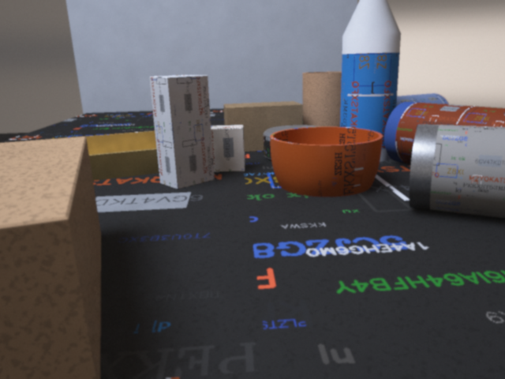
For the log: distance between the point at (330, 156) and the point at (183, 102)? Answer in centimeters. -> 14.7 centimetres.
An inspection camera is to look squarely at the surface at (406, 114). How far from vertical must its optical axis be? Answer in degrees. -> 44 degrees.
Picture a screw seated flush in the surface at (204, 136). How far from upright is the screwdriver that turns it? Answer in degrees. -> 90 degrees.
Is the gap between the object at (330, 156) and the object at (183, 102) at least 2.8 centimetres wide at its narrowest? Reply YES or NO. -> YES.
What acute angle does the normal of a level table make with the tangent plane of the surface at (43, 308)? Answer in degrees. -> 0 degrees.
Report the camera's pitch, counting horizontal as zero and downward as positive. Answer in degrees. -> 17 degrees.
